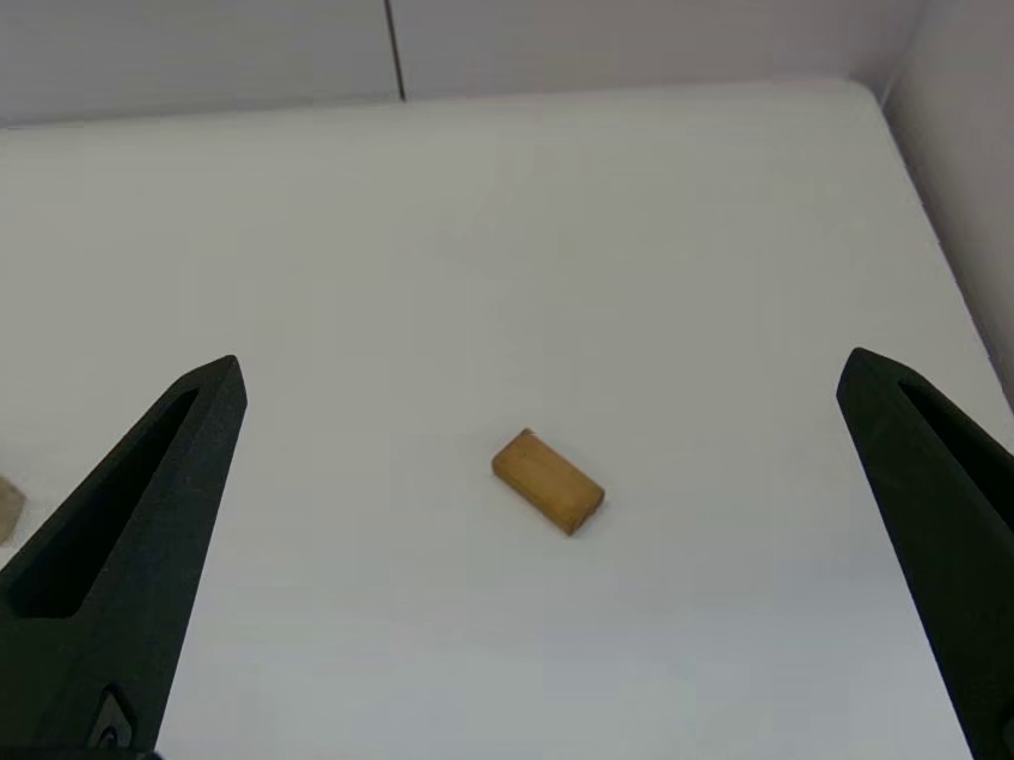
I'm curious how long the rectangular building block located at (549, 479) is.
Approximately 0.063 metres.
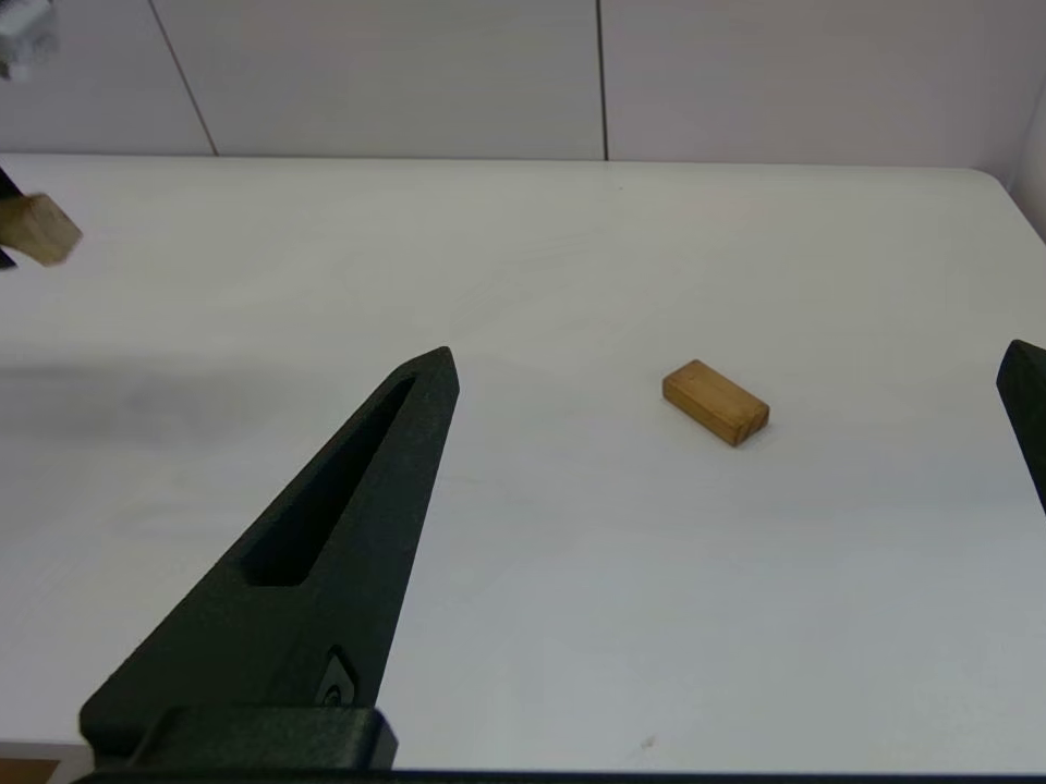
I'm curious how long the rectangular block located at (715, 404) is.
Approximately 0.060 metres.
